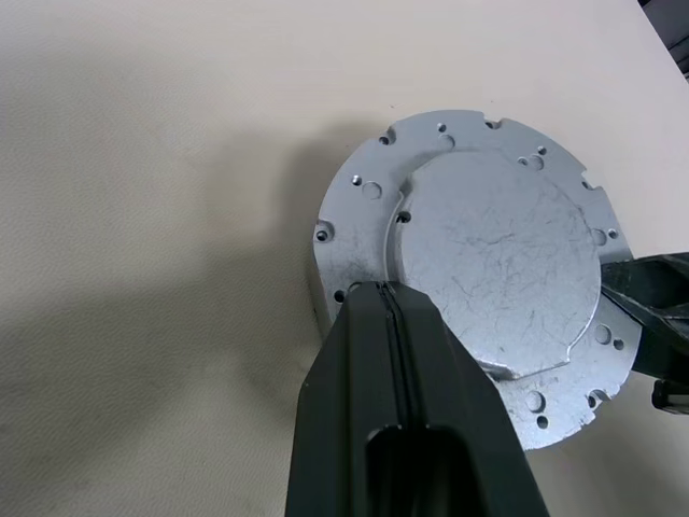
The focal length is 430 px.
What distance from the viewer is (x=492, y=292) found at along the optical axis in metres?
0.106

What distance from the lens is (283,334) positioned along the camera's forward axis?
12.5cm

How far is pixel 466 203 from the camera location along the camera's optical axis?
0.112 meters

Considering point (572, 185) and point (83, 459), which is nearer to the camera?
point (83, 459)

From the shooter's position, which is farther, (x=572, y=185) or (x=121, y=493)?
(x=572, y=185)

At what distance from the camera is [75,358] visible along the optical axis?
0.101 m

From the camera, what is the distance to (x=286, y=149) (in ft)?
0.479

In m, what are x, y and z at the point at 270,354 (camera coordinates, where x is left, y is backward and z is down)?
(0.021, -0.122, 0.027)

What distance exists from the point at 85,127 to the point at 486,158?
11.1 centimetres

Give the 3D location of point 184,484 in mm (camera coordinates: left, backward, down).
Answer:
(39, -103, 55)

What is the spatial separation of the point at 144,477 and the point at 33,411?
0.029 m

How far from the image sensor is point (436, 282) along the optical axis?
0.340 feet

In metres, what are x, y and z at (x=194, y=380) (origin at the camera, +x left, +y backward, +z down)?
(0.039, -0.111, 0.032)

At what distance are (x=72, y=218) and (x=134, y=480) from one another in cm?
6.6

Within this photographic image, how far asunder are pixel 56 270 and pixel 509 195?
0.387ft

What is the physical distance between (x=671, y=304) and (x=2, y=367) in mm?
174

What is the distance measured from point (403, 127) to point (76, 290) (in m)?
0.097

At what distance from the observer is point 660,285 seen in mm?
123

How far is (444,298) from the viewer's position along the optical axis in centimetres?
10.3

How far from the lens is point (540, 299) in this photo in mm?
109
